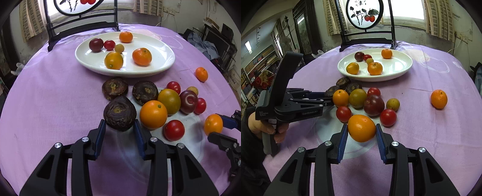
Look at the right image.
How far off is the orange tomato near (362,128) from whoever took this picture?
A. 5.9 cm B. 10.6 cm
B. 10.6 cm
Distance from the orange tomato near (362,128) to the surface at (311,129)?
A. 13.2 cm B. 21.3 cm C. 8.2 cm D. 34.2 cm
A. 13.2 cm
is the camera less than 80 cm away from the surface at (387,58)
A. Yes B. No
A. Yes
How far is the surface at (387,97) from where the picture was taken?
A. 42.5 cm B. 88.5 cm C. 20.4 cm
C. 20.4 cm
